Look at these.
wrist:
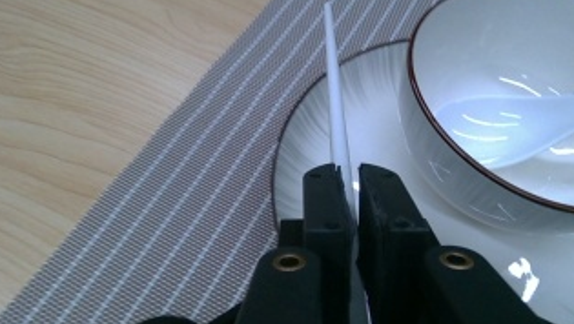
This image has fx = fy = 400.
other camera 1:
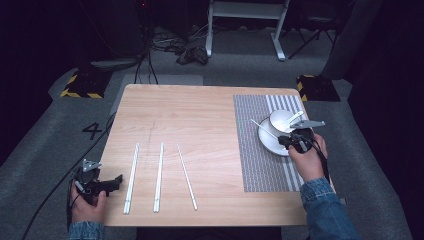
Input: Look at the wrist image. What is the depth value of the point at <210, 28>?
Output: 26.8 cm
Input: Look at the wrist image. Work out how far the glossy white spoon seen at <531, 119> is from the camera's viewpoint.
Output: 17.5 cm
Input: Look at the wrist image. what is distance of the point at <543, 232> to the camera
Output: 14.0 cm
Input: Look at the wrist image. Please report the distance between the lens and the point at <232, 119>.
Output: 23.2 cm
